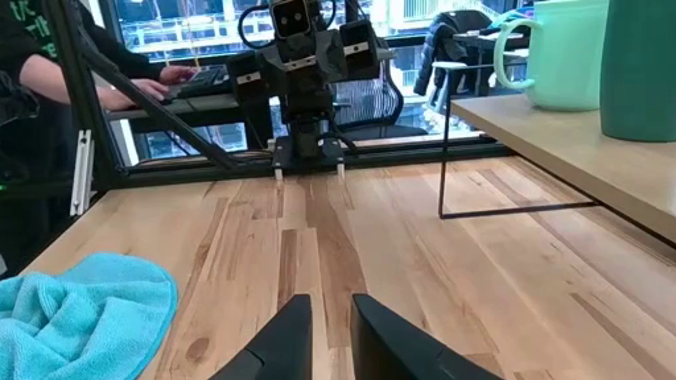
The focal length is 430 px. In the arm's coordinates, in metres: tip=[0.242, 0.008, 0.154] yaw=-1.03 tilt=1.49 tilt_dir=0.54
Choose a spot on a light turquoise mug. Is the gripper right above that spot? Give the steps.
Light turquoise mug: pixel (560, 83)
Going straight down, the gripper lands: below the image
Gap right in the image ≈ 0.237 m
Gap up in the image ≈ 0.322 m
Image right, in the arm's axes = (cos(yaw), sin(yaw)) = (cos(-1.03), sin(-1.03)) = (0.515, -0.857)
Image up, in the arm's axes = (-sin(yaw), cos(yaw)) = (0.857, 0.515)
Move = gap right × image right + gap up × image up = 0.237 × (0.515, -0.857) + 0.322 × (0.857, 0.515) = (0.398, -0.037) m
New position = tip + move = (0.242, 0.008) + (0.398, -0.037) = (0.640, -0.029) m
Distance to move = √(0.398² + (-0.037)²) = 0.400 m
Lined up (within 0.02 m)? 0.400 ≥ 0.02, so no
